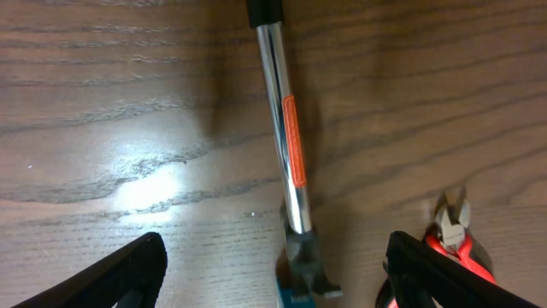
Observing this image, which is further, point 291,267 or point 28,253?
point 28,253

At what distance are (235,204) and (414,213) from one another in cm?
10.4

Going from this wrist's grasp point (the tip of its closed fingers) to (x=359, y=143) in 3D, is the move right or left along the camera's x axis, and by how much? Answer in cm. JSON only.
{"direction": "right", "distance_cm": 4.4}

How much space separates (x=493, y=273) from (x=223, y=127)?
0.21m

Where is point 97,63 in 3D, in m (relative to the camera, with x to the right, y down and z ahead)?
(-0.069, -0.035, 0.109)

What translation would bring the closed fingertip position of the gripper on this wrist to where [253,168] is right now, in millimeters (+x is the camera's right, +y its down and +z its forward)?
(-8, -27, 42)

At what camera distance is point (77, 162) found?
0.12 metres

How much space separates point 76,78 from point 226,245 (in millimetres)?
107

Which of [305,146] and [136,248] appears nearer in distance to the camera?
[136,248]

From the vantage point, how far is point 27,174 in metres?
0.12

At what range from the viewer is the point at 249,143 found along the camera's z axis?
0.13 metres

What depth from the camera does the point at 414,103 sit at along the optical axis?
0.433 ft

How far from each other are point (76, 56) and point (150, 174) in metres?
0.06

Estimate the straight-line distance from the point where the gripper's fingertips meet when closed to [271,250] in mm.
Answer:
69

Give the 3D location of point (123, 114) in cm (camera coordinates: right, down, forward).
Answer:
(-6.3, -1.7, 11.8)

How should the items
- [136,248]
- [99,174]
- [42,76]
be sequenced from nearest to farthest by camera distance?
[136,248]
[42,76]
[99,174]

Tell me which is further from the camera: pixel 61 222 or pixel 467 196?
pixel 467 196

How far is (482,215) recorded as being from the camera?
0.552ft

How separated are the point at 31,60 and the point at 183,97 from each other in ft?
0.19

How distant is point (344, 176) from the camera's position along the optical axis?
145 mm

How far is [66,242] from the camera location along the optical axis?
5.61 inches

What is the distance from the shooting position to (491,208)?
167mm

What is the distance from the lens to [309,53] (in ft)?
0.38

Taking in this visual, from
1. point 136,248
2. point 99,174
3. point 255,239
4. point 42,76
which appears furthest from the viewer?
point 255,239

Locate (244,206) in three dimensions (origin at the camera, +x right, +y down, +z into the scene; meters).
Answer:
(-0.014, 0.028, 0.146)

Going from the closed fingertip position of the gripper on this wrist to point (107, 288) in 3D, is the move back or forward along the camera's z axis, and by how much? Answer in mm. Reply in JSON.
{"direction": "back", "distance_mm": 27}

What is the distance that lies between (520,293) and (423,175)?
150mm
